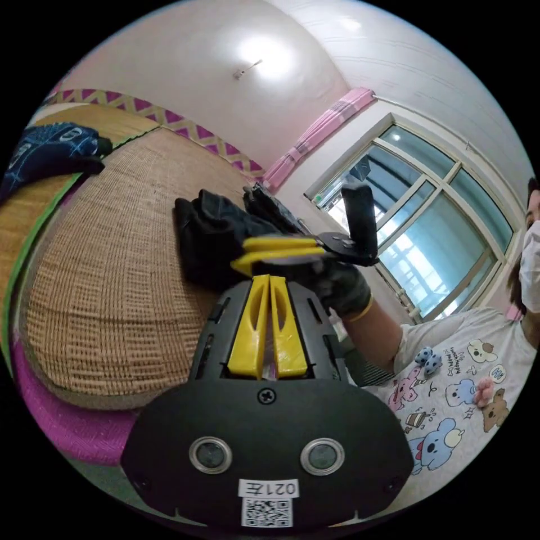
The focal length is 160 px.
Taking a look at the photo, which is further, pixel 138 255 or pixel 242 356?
pixel 138 255

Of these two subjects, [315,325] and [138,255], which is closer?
[315,325]

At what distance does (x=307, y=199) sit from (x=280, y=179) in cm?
54.9

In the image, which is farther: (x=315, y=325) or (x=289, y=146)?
(x=289, y=146)

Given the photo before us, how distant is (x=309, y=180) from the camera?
5.815 ft

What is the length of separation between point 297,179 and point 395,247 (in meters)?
1.447

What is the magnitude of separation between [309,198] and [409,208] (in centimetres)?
116.1

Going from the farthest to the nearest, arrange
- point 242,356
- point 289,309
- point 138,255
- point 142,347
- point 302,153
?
point 302,153
point 138,255
point 142,347
point 289,309
point 242,356

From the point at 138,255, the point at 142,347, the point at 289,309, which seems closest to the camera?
the point at 289,309

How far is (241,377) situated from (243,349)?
0.013 meters

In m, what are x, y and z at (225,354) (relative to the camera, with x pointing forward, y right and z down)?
(0.065, -0.022, 0.037)

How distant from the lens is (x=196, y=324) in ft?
0.652

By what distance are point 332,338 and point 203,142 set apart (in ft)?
7.385

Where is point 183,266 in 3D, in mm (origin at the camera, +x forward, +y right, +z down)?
(245, -153, -11)

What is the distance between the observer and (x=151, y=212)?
0.259 metres

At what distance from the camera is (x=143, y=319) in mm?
147

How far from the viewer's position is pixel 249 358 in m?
0.065

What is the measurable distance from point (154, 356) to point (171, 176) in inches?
22.35

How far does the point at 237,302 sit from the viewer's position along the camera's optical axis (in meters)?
0.094

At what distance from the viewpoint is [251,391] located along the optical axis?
0.047 m

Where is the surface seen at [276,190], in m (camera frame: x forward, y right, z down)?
(2.053, 0.046, -1.157)

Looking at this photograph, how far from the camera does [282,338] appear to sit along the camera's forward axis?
0.244 feet

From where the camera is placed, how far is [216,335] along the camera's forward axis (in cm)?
7.3
